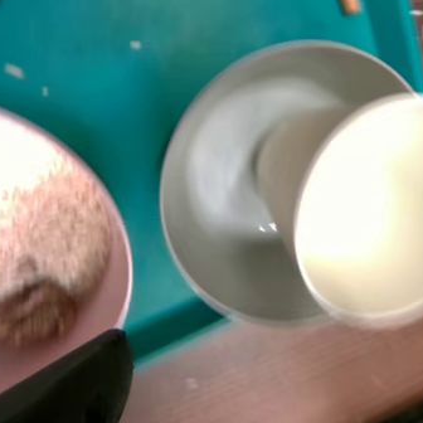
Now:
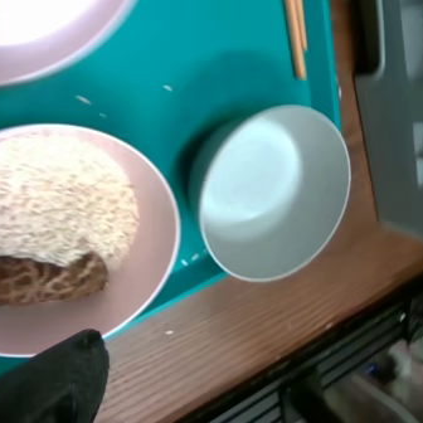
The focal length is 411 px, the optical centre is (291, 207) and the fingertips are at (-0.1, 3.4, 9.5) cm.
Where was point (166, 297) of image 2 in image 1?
[171, 339]
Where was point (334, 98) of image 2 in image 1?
[410, 38]
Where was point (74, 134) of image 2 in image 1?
out of view
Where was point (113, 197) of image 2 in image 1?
[69, 202]
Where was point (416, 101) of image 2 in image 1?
out of view
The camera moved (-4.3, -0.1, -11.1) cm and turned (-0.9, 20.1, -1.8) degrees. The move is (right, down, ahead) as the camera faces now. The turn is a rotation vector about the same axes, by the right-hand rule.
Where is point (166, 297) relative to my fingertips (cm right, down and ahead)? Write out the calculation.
Same point in image 1: (171, 339)
Lens distortion: small
Corrected for the turn = (171, 339) rotated by (0.9, -20.1, 1.8) degrees = (-16, 350)
Shift in x = -16 − 166 = -182 px
Pixels from centre = -16 − 291 = -307 px
Depth = (focal length × move right − pixels from centre × move ahead) ÷ shift = (411 × (-4.3) − (-307) × (-11.1)) ÷ (-182) = (-1767.3 − 3407.7) ÷ (-182) = -5175 ÷ (-182) = 28.4 cm
Right of the camera = (x − centre x) × depth ÷ focal length = (166 − 291) × 28.4 ÷ 411 = -8.6 cm
Down from the camera = (y − centre y) × depth ÷ focal length = (297 − 207) × 28.4 ÷ 411 = 6.2 cm
From the fingertips = (right, down, depth) − fingertips = (-8.6, 6.2, 28.4) − (-0.1, 3.4, 9.5) = (-8.5, 2.8, 18.9) cm
Would the fingertips close on that exact spot? no
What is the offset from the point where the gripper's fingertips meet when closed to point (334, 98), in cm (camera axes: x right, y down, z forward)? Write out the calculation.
Same point in image 1: (410, 38)
Lens distortion: small
Corrected for the turn = (410, 38) rotated by (0.9, -20.1, 1.8) degrees = (268, 39)
Shift in x = 268 − 334 = -66 px
Pixels from centre = 268 − 291 = -23 px
Depth = (focal length × move right − pixels from centre × move ahead) ÷ shift = (411 × (-4.3) − (-23) × (-11.1)) ÷ (-66) = (-1767.3 − 255.3) ÷ (-66) = -2022.6 ÷ (-66) = 30.6 cm
Right of the camera = (x − centre x) × depth ÷ focal length = (334 − 291) × 30.6 ÷ 411 = 3.2 cm
Down from the camera = (y − centre y) × depth ÷ focal length = (98 − 207) × 30.6 ÷ 411 = -8.1 cm
From the fingertips = (right, down, depth) − fingertips = (3.2, -8.1, 30.6) − (-0.1, 3.4, 9.5) = (3.3, -11.5, 21.1) cm
Would the fingertips close on that exact spot? no
